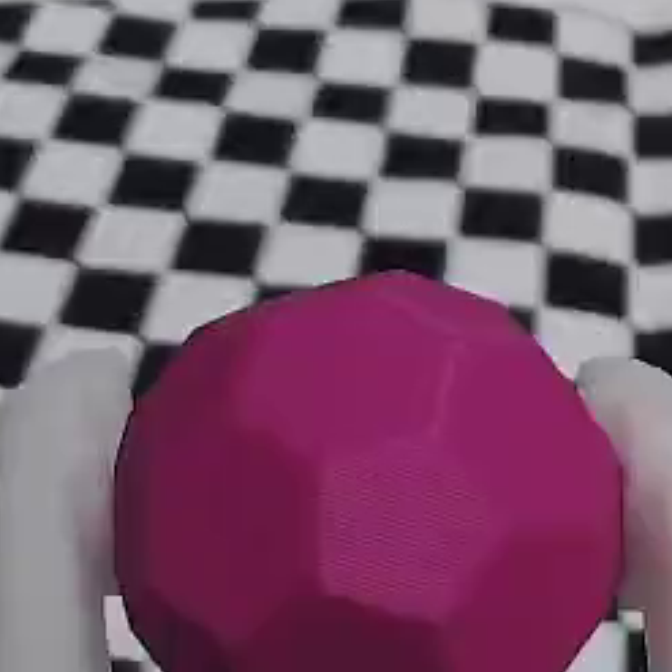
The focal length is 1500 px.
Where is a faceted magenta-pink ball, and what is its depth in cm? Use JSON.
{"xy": [368, 501], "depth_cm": 9.0}
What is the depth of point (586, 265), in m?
0.330
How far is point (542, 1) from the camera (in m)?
0.420
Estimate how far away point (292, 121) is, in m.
0.367
